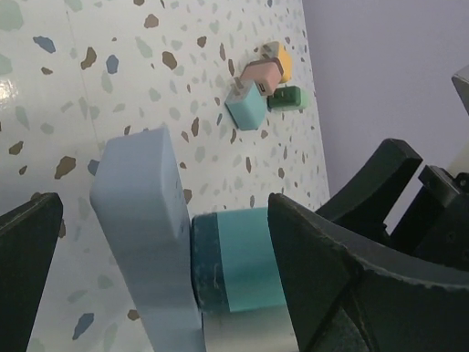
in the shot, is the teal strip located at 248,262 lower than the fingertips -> Yes.
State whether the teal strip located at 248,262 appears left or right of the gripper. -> Pretty sure it's right.
